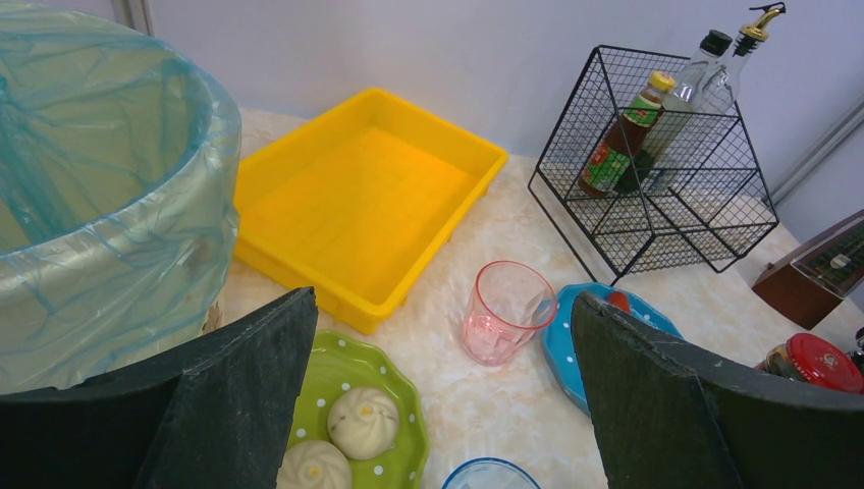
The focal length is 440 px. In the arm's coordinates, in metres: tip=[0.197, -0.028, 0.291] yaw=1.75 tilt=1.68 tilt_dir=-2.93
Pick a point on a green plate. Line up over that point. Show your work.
Green plate: pixel (398, 383)
Where the gripper would land: below the picture
Error right in the picture ≈ 0.025 m
Error up in the picture ≈ 0.112 m
Picture right, in the arm's axes = (cos(yaw), sin(yaw)) = (cos(1.75), sin(1.75)) = (-0.178, 0.984)
Picture up, in the arm's axes = (-sin(yaw), cos(yaw)) = (-0.984, -0.178)
Move = error right × picture right + error up × picture up = 0.025 × (-0.178, 0.984) + 0.112 × (-0.984, -0.178) = (-0.115, 0.005) m
Target = tip + move = (0.197, -0.028) + (-0.115, 0.005) = (0.082, -0.023) m
Distance to move = √((-0.115)² + 0.005²) = 0.115 m
Lined up before moving (within 0.02 m)? 0.115 ≥ 0.02, so no
